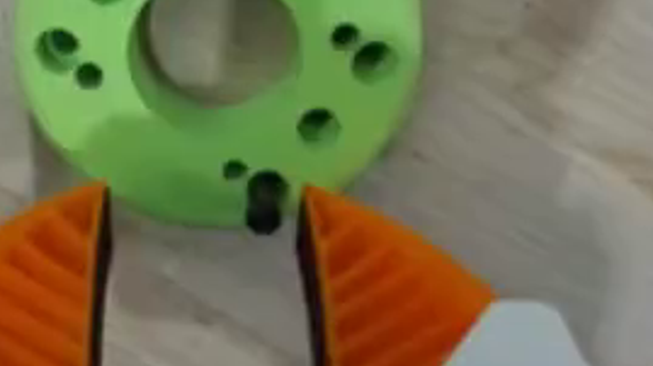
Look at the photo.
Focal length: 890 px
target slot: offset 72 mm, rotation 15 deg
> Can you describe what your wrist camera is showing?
A bright green ring with a large central opening and several smaller holes lies ahead of me. My two orange, ribbed fingers are open, and a small black piece sits between their tips at the ring's edge. The view is a little blurry.
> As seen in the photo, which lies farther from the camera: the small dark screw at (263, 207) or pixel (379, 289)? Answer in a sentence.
The small dark screw at (263, 207) lies farther out.
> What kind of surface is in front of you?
It's a pale, greyish surface with a wood-like grain.
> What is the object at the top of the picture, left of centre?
It's a green, ring-shaped part with holes in it.
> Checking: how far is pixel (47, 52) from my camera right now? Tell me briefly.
19 centimeters, roughly.
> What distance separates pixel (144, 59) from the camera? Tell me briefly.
Close to 20 centimeters.
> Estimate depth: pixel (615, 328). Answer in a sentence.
It's 25 centimeters away.
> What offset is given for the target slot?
The target slot's offset is 72 mm.
